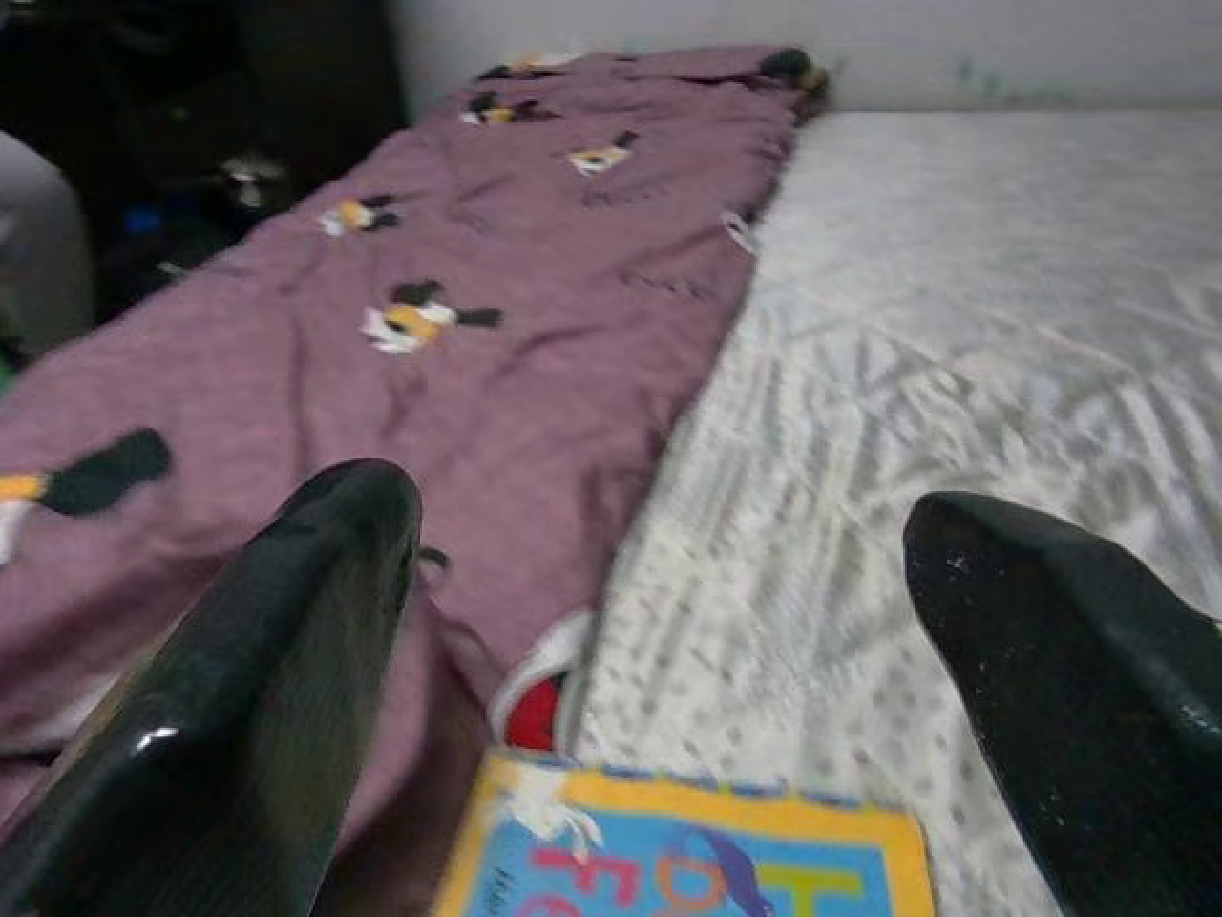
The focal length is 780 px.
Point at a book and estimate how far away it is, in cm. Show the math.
Pixel: (558, 839)
Opposite edges: (461, 833), (921, 833)
Apparent size = 921 - 461 = 460 px
Physical size ≈ 19.0 cm
Distance from the camera = focal length * physical size / apparent size = 780 * 19.0 / 460 = 32.2 cm
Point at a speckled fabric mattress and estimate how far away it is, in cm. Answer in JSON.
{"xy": [982, 314], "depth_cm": 67.4}
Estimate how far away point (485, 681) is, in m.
0.383
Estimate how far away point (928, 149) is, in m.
1.042
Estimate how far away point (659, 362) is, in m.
0.616
